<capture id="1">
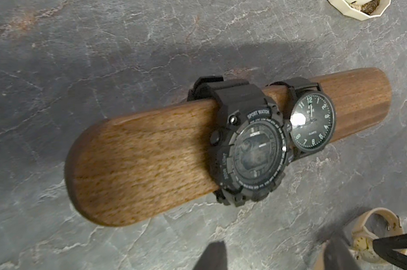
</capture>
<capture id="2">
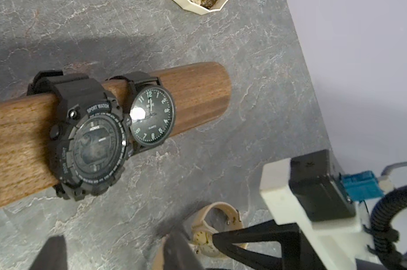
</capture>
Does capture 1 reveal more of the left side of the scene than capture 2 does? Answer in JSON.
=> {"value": "yes"}
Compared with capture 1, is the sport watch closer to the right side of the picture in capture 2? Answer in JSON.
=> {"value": "no"}
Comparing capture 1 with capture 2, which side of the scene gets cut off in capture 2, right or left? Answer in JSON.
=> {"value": "left"}
